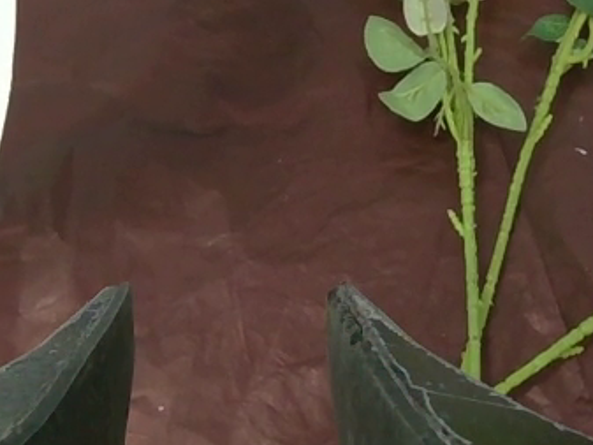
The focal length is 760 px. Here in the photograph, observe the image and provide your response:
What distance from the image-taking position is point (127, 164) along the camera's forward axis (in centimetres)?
41.5

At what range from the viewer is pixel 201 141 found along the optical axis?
420mm

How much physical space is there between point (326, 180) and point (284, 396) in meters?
0.117

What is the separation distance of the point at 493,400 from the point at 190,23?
0.420 metres

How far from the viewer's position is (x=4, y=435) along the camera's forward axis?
0.074m

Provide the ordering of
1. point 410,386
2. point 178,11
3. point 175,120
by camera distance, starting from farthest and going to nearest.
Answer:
point 178,11 > point 175,120 > point 410,386

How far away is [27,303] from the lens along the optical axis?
364 millimetres

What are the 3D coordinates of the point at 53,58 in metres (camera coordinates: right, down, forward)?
(-0.156, -0.105, 0.474)

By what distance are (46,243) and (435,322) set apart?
0.197 meters

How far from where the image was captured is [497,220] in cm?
37.1

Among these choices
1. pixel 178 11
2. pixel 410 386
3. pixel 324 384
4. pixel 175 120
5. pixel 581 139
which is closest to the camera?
pixel 410 386

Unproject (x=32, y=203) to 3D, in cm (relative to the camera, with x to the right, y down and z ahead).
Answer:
(-14.3, -1.1, 40.1)

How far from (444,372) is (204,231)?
0.965 ft

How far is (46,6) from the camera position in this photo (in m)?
0.505

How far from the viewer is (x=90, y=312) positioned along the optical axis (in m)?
0.124

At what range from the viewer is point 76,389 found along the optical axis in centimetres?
9.2

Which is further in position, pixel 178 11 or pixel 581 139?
pixel 178 11

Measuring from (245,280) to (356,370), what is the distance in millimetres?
264

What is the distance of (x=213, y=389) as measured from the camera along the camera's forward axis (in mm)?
342

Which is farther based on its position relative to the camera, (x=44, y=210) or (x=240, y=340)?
(x=44, y=210)

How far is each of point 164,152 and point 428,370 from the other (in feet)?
1.099

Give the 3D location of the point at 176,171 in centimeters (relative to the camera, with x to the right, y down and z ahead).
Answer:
(-6.6, -2.8, 40.9)

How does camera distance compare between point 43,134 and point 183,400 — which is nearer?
point 183,400
